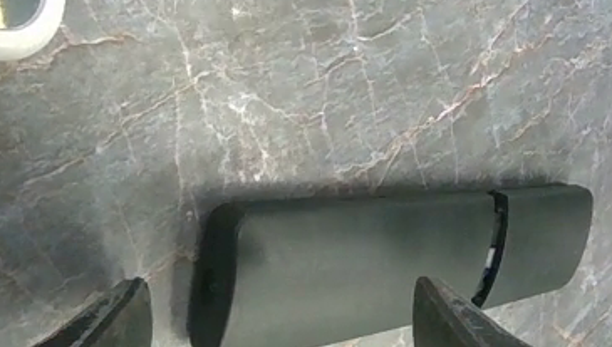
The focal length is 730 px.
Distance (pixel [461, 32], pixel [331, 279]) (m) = 0.079
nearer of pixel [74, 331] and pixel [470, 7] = pixel [74, 331]
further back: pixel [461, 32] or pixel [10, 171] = pixel [461, 32]
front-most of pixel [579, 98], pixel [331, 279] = pixel [331, 279]
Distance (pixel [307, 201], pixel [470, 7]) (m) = 0.073
